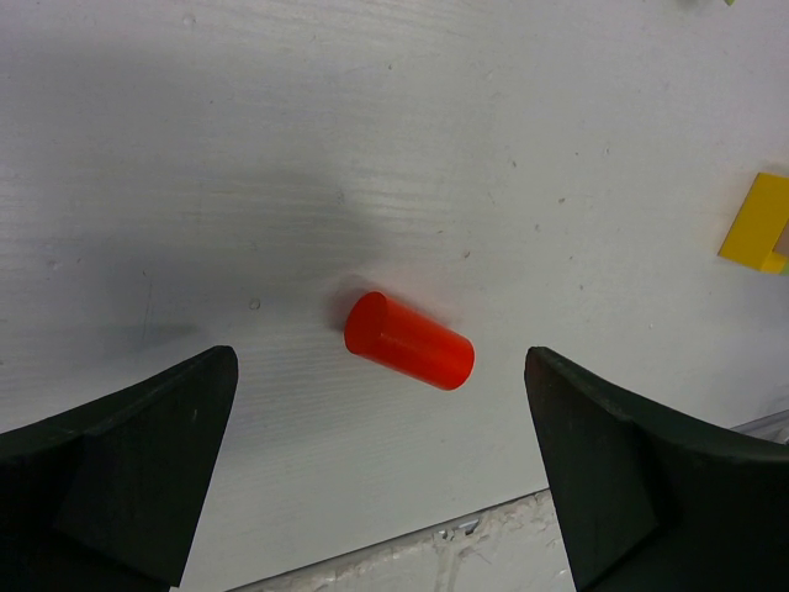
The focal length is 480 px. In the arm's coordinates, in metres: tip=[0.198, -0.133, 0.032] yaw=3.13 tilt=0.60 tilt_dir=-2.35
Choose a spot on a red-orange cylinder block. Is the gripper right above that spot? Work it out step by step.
Red-orange cylinder block: at (387, 333)
Going straight down, the gripper lands at: (333, 325)
Offset right in the picture ≈ 0.013 m
Offset up in the picture ≈ 0.003 m
Picture right, in the arm's axes = (cos(yaw), sin(yaw)) = (cos(3.13), sin(3.13)) = (-1.000, 0.012)
Picture up, in the arm's axes = (-sin(yaw), cos(yaw)) = (-0.012, -1.000)
Move = offset right × picture right + offset up × picture up = 0.013 × (-1.000, 0.012) + 0.003 × (-0.012, -1.000) = (-0.013, -0.003) m
New position = tip + move = (0.198, -0.133) + (-0.013, -0.003) = (0.185, -0.136) m
Length of the move = √((-0.013)² + (-0.003)²) = 0.013 m
Lined up (within 0.02 m)? 0.013 < 0.02, so yes
